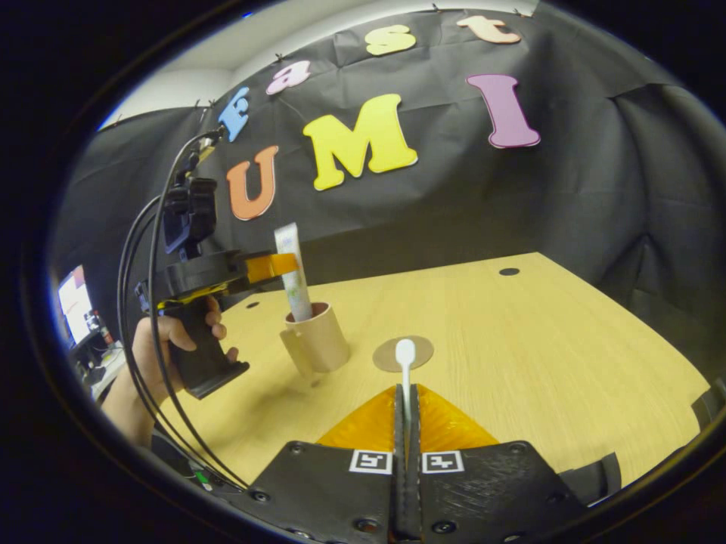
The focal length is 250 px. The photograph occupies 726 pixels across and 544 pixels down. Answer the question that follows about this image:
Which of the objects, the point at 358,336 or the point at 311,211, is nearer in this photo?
the point at 358,336

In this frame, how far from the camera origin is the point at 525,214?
0.56 meters

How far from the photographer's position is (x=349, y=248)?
80.3cm

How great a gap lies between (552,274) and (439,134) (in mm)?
523

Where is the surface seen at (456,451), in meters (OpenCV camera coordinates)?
(0.029, 0.074, 0.061)

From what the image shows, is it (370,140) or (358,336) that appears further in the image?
(370,140)

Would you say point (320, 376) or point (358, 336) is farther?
point (358, 336)

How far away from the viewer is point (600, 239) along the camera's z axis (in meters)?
0.46

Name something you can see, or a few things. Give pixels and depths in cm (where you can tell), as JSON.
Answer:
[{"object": "tan handled cup", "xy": [318, 340], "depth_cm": 32.2}, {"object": "table", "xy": [530, 347], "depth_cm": 25.0}, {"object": "thin white toothbrush", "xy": [405, 370]}, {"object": "tube", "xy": [297, 278], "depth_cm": 31.9}]

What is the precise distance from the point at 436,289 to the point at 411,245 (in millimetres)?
227

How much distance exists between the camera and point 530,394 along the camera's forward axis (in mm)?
179

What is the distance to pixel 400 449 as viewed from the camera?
0.07 metres

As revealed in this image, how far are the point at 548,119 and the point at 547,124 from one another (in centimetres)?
2.6

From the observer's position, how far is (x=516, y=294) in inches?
16.03

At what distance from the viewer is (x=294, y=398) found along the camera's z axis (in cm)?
28.8

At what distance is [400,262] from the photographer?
0.77m

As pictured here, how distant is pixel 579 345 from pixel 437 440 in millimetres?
276

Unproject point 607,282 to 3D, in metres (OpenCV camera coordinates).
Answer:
(0.763, 0.029, 0.481)
